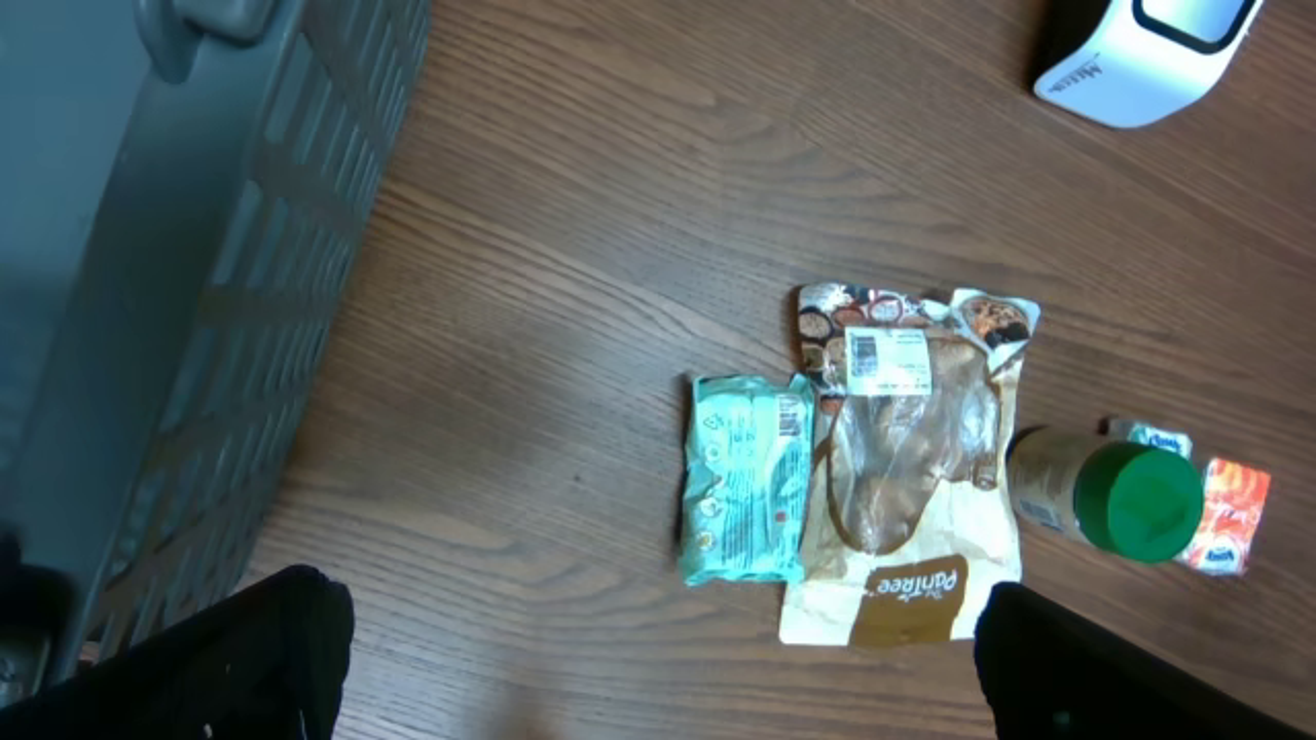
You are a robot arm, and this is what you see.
Q1. Which way, up or down in the image, would the orange packet located at (1214, 556) have to slide to end up at the pale green packet located at (751, 414)?
A1. up

Q2. Keeping the pale green packet located at (751, 414) where it is, which way must the jar be moved to reach it, right or left?
A2. left

Q3. In the robot's view, is the pale green packet located at (751, 414) narrower than 0.031 meters?
A3. no

Q4. Is the jar less than 0.091 meters wide?
A4. yes

Q5. quick one: does the orange packet located at (1214, 556) move right or left to get to the pale green packet located at (751, 414)?
A5. left

